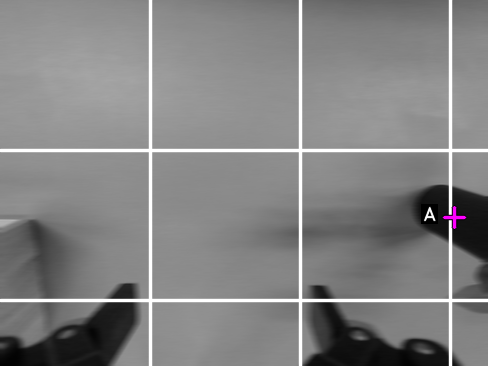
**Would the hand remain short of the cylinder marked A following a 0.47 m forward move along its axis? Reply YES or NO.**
NO

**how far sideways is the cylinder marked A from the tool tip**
0.340 m right

